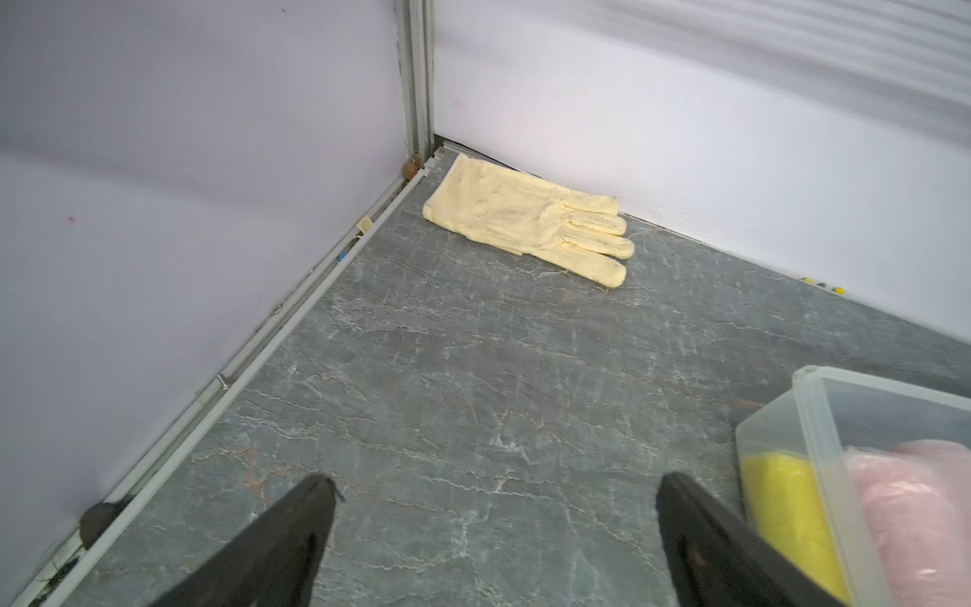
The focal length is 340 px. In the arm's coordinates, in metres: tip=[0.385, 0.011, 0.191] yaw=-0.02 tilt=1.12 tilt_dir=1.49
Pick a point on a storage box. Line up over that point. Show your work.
Storage box: pixel (804, 431)
Going straight down, the gripper lands at: (455, 540)
Gap right in the image ≈ 0.220 m
Gap up in the image ≈ 0.051 m
Image right, in the arm's axes = (cos(yaw), sin(yaw)) = (cos(-0.02), sin(-0.02)) = (1.000, -0.020)
Image up, in the arm's axes = (-sin(yaw), cos(yaw)) = (0.020, 1.000)
Move = gap right · image right + gap up · image up = 0.220 · (1.000, -0.020) + 0.051 · (0.020, 1.000) = (0.221, 0.047) m
Target = tip + move = (0.385, 0.011) + (0.221, 0.047) = (0.606, 0.058) m
Distance to move = √(0.221² + 0.047²) = 0.226 m
Lined up to begin with (within 0.02 m)? 0.226 ≥ 0.02, so no
